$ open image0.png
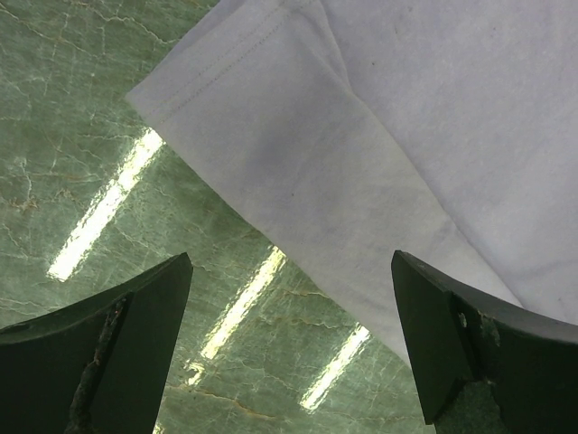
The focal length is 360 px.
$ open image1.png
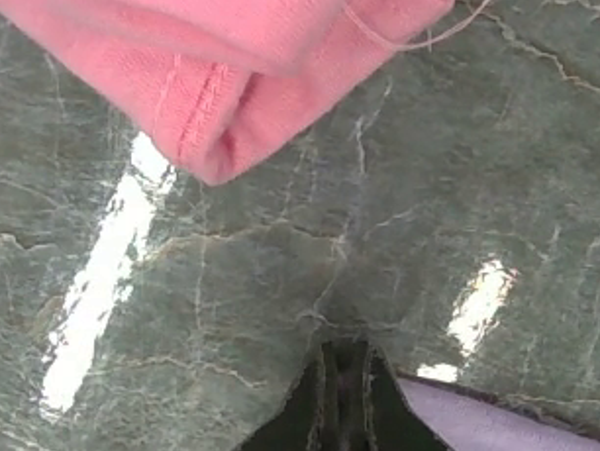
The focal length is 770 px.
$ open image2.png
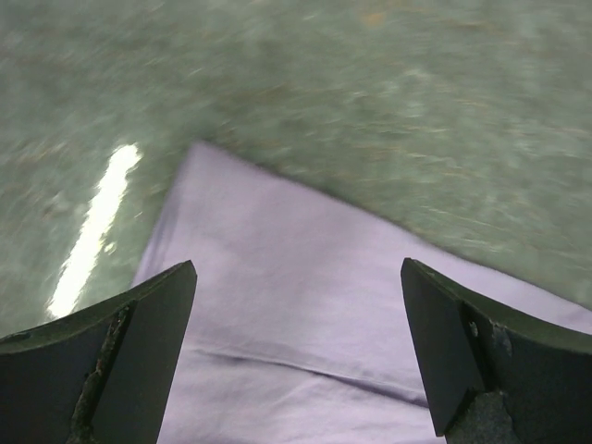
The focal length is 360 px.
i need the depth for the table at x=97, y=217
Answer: Relative to the camera, the table at x=97, y=217 sits at a depth of 23.2 cm.
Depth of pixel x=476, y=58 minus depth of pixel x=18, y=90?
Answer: The front-to-back separation from pixel x=18, y=90 back to pixel x=476, y=58 is 9.7 cm.
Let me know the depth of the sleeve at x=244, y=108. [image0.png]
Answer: The camera is separated from the sleeve at x=244, y=108 by 19.5 cm.
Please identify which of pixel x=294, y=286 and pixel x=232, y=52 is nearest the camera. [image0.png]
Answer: Comparing pixel x=294, y=286 with pixel x=232, y=52, the nearer to the camera is pixel x=232, y=52.
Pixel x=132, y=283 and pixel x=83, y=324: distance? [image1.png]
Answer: The segment joining pixel x=132, y=283 and pixel x=83, y=324 has a length of 1.3 cm.
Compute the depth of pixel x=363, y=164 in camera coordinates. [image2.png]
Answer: The camera sees pixel x=363, y=164 at a depth of 28.7 cm.
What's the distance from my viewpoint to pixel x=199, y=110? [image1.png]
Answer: From where the picture was taken, pixel x=199, y=110 is about 12.1 cm away.
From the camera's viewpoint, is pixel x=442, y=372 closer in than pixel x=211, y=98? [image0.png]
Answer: Yep
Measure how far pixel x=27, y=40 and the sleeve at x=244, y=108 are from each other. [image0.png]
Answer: From pixel x=27, y=40 to the sleeve at x=244, y=108 it is 10.6 cm.
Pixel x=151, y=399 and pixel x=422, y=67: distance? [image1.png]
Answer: The segment joining pixel x=151, y=399 and pixel x=422, y=67 has a length of 8.3 cm.
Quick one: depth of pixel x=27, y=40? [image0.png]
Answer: Pixel x=27, y=40 appears at a camera distance of 16.7 cm.
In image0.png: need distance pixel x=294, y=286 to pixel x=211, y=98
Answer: The distance of pixel x=294, y=286 from pixel x=211, y=98 is about 12.2 cm.
